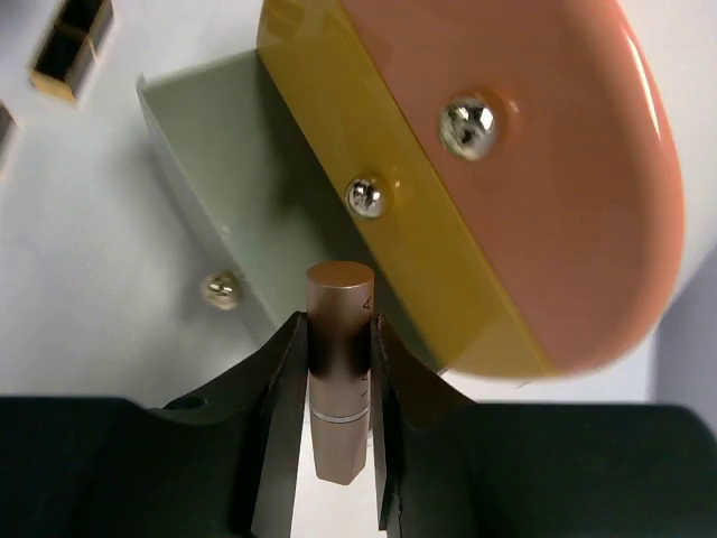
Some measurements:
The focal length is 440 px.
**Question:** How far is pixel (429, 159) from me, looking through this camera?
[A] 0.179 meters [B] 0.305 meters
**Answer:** A

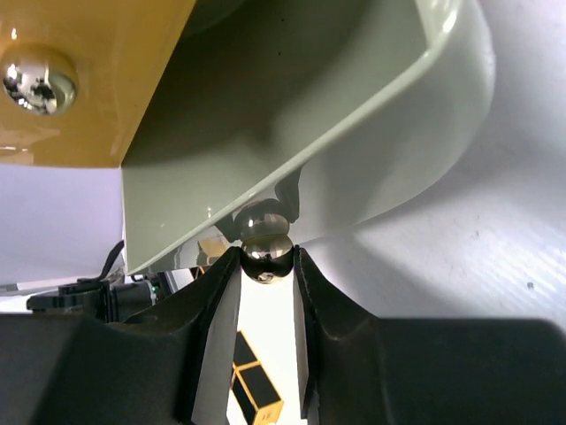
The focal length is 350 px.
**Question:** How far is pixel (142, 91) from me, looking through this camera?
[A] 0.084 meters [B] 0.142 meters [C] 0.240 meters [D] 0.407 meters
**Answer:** B

